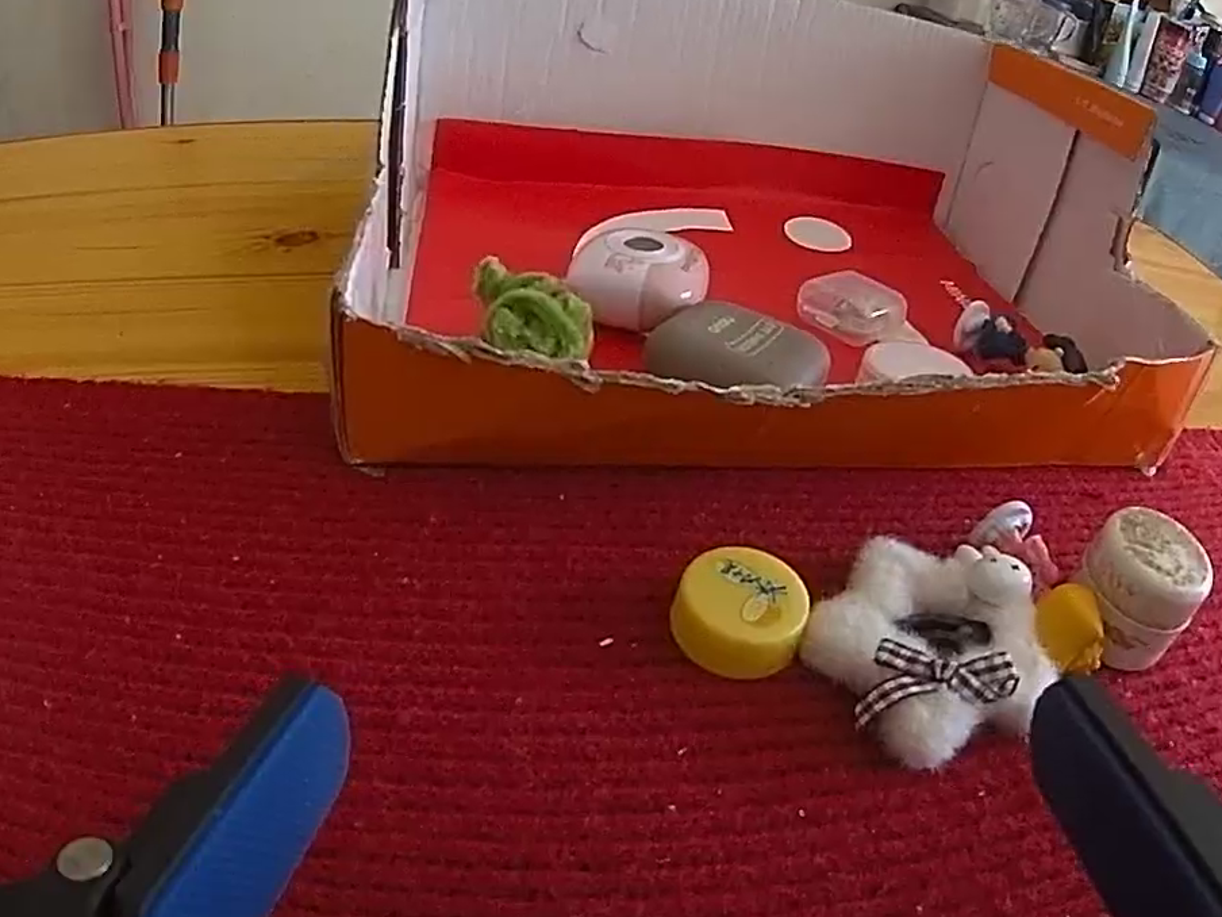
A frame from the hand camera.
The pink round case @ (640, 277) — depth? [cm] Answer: Maybe 26.2 cm.
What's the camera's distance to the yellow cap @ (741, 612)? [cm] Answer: Maybe 17.7 cm.
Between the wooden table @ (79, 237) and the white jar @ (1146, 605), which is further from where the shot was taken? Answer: The wooden table is the more distant one.
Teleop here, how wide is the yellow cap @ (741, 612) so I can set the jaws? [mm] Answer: Roughly 29 mm.
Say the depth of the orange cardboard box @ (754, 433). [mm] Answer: I'd estimate 213 mm.
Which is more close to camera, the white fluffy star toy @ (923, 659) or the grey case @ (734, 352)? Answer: The white fluffy star toy, by the look of it.
